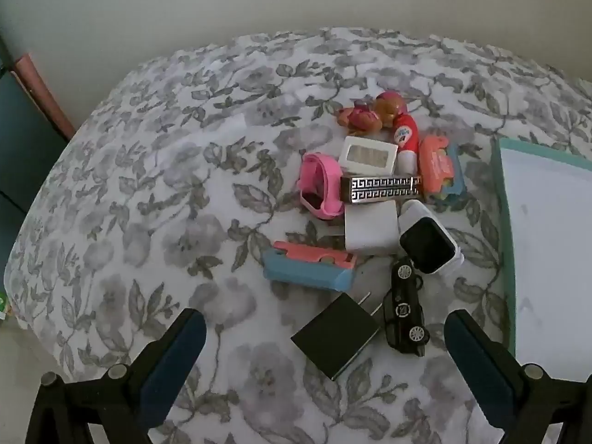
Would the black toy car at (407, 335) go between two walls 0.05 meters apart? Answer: Yep
